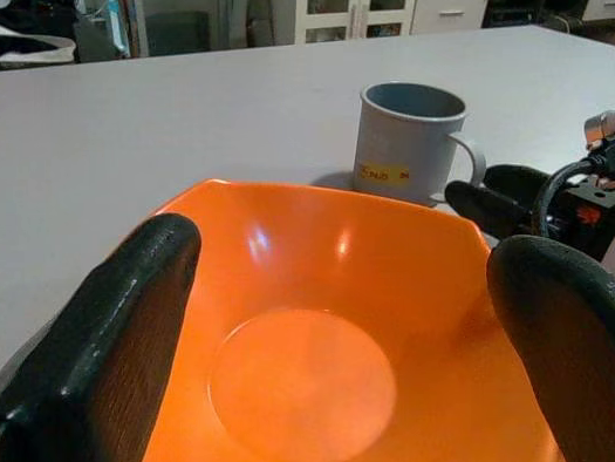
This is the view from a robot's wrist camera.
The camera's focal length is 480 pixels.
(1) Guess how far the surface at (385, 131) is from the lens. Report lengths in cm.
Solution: The surface at (385, 131) is at a depth of 33.3 cm.
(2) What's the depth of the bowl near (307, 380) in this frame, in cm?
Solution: The bowl near (307, 380) appears at a camera distance of 22.4 cm.
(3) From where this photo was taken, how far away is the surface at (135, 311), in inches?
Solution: The camera is separated from the surface at (135, 311) by 2.7 in.
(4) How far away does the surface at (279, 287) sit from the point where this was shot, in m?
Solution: The distance from the camera to the surface at (279, 287) is 0.257 m.
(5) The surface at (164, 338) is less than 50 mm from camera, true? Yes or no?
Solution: No
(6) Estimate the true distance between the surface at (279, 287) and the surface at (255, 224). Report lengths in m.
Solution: A straight line from the surface at (279, 287) to the surface at (255, 224) would be 0.036 m long.
